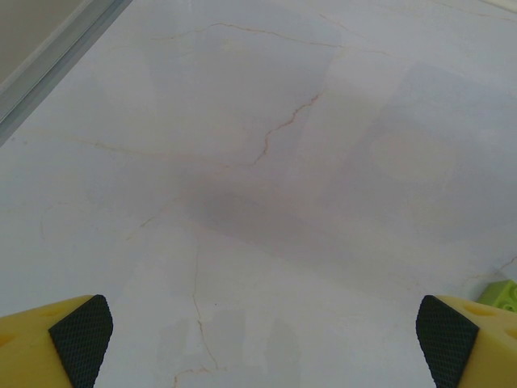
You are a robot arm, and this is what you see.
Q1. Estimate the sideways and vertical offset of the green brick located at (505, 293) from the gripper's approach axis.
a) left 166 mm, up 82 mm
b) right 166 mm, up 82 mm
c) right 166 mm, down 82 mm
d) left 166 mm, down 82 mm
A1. c)

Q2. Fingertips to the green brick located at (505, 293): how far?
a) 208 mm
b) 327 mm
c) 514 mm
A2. a)

